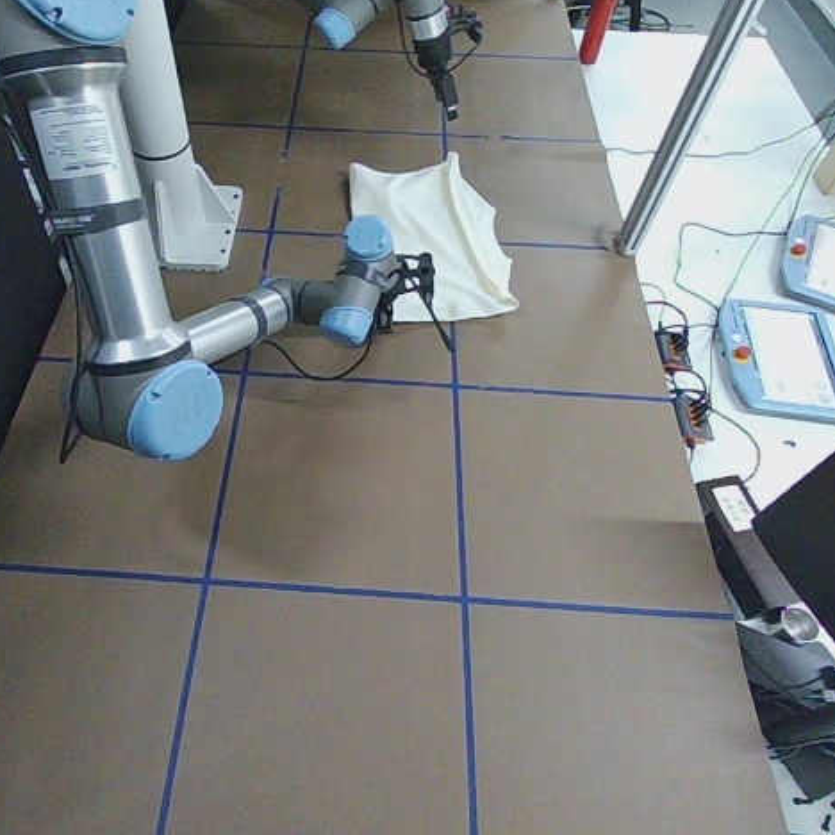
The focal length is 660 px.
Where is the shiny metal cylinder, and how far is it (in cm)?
(796, 621), 106.3 cm
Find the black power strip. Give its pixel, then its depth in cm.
(693, 411), 128.2 cm
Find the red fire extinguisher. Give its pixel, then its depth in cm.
(603, 11), 196.0 cm
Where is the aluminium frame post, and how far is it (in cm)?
(739, 9), 101.8 cm
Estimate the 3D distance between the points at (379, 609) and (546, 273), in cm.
81.2
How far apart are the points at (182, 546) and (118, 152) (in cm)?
63.5
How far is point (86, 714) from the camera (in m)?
0.91
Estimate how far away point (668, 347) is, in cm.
138.0
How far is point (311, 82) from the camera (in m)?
1.84
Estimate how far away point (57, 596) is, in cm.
100.6
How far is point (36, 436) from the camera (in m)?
1.17
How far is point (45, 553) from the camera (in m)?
1.04
